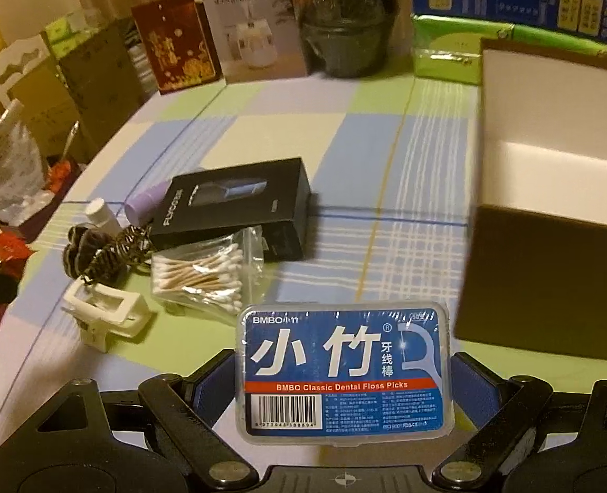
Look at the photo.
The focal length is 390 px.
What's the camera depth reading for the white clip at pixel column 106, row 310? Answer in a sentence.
The camera depth at the white clip at pixel column 106, row 310 is 298 millimetres.
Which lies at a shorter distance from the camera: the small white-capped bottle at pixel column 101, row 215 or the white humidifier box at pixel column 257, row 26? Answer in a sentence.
When the small white-capped bottle at pixel column 101, row 215 and the white humidifier box at pixel column 257, row 26 are compared by distance to the camera, the closer is the small white-capped bottle.
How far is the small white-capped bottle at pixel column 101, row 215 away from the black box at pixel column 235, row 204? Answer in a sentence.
As the crow flies, the small white-capped bottle at pixel column 101, row 215 to the black box at pixel column 235, row 204 is 153 millimetres.
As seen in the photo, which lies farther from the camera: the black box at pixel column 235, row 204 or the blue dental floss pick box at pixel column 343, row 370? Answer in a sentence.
Between the blue dental floss pick box at pixel column 343, row 370 and the black box at pixel column 235, row 204, the one that lies farther from the camera is the black box.
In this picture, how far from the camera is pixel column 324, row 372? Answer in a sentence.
The distance from the camera to pixel column 324, row 372 is 124 millimetres.
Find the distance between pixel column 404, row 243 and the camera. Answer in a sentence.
The image puts pixel column 404, row 243 at a depth of 307 millimetres.
